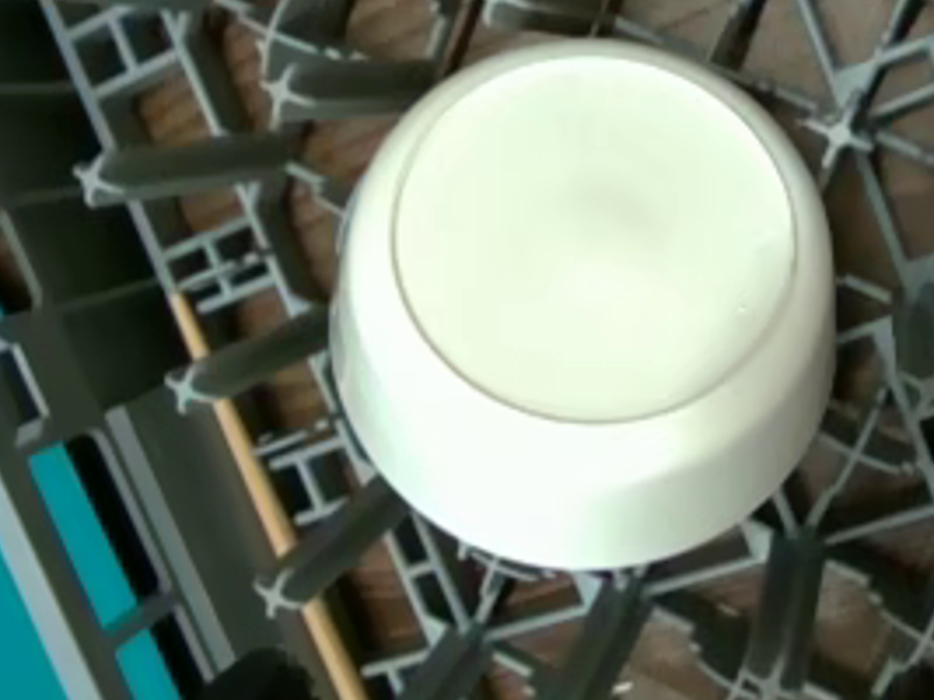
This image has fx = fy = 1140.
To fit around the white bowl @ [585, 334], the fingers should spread 10 centimeters.
